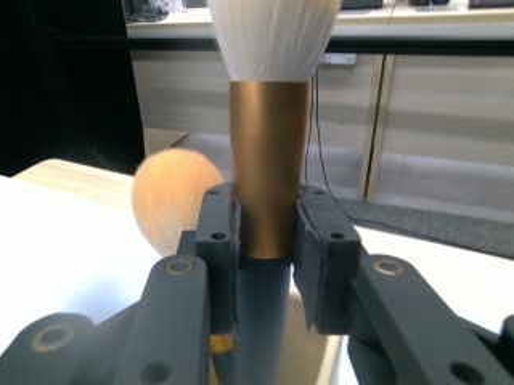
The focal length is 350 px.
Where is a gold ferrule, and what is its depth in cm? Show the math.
Position in the image: (269, 103)
Edge pixels: (269, 82), (269, 257)
Size in pixels = 257 - 82 = 175 px
True size ~ 4.5 cm
Distance from the camera = focal length * true size / size in pixels = 350 * 4.5 / 175 = 9.0 cm
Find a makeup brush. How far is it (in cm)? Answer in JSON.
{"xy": [273, 32], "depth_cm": 7.7}
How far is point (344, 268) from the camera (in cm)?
7.6
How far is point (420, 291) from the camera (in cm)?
6.3
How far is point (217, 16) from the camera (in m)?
0.08
